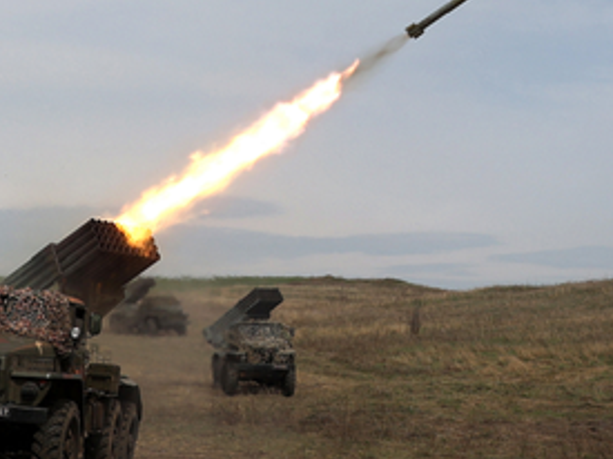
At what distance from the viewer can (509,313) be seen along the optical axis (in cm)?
6054

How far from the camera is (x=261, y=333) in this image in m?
32.7

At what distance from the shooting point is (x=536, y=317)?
2234 inches

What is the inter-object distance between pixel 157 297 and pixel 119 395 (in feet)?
106

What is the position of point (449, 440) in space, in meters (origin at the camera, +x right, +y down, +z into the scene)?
(2.76, 4.13, 24.24)

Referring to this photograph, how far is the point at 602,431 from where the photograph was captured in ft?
85.8

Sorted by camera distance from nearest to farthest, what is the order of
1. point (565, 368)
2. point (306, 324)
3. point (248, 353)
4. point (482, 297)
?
point (248, 353) < point (565, 368) < point (306, 324) < point (482, 297)

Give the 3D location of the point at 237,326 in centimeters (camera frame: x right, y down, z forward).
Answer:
(-190, 266, 3308)

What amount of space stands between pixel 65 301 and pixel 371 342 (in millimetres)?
31193

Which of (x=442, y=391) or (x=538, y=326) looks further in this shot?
(x=538, y=326)

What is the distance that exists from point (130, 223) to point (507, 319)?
35.4 metres

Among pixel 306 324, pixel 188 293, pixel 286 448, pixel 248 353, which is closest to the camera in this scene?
pixel 286 448

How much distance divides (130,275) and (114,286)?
1.26 feet

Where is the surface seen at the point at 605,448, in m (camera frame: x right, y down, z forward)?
(5.51, 4.08, 23.38)

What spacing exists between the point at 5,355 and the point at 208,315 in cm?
3497

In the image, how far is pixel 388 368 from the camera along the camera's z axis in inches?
1564

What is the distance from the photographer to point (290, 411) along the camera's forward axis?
2890cm

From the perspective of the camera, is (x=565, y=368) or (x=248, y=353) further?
(x=565, y=368)

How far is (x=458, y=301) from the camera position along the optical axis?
232ft

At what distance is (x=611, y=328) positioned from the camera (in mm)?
48284

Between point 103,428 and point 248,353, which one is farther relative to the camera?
point 248,353

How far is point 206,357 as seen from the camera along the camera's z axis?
135 feet

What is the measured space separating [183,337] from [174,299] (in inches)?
72.5
